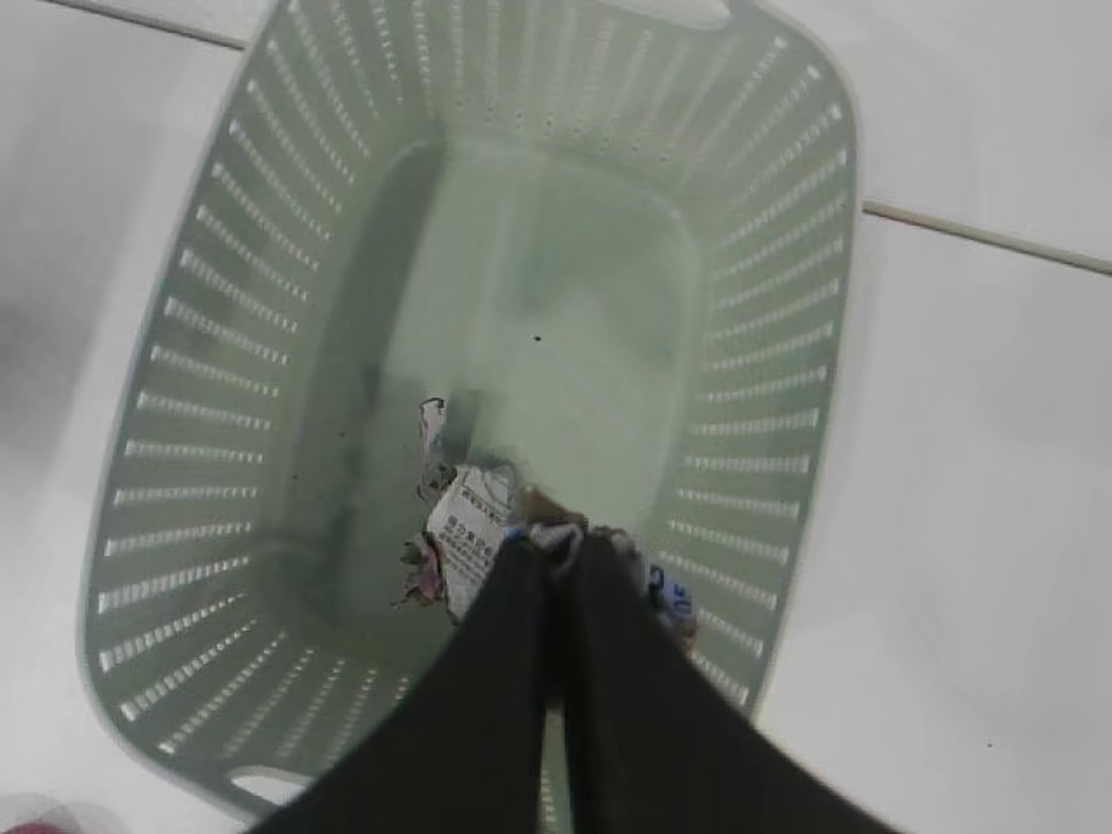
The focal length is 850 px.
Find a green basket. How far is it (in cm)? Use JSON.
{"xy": [228, 384], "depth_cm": 23.8}
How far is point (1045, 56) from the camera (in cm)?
32.6
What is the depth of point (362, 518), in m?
0.277
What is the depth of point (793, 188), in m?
0.243
